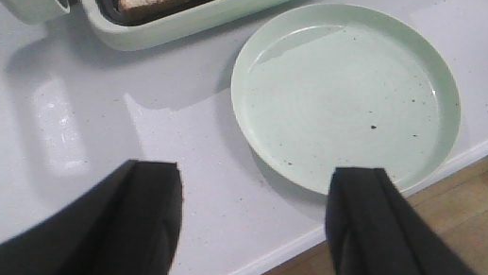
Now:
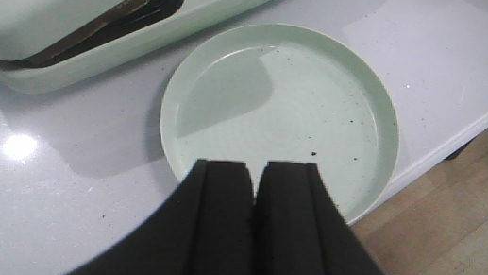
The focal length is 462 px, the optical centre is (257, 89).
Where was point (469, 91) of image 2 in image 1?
out of view
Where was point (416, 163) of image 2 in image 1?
[477, 145]
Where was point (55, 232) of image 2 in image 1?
hidden
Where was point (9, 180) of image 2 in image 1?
[98, 125]
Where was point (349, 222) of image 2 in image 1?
[404, 191]
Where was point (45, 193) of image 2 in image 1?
[128, 138]
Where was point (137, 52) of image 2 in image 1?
[215, 20]
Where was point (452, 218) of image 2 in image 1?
out of view
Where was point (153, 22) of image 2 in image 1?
out of view
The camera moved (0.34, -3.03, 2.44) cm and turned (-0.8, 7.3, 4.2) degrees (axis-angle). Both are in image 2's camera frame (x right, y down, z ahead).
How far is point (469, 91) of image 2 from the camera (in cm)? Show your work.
In image 1: out of view, so can't triangulate
Estimated depth: about 41.2 cm
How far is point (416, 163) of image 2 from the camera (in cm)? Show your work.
In image 1: (477, 145)
Lens distortion: small
With the camera's turn undone = (477, 145) rotated by (0.8, -7.3, -4.2) degrees = (411, 122)
Parallax in y = 122 - 163 = -41 px
Pixels from centre = 122 - 89 = 33 px
Depth = (focal length * move down - pixels from centre * move ahead) / parallax = (462 * (-3.03) - 33 * 2.44) / (-41) = (-1399.86 - 80.52) / (-41) = -1480.38 / (-41) = 36.1 cm
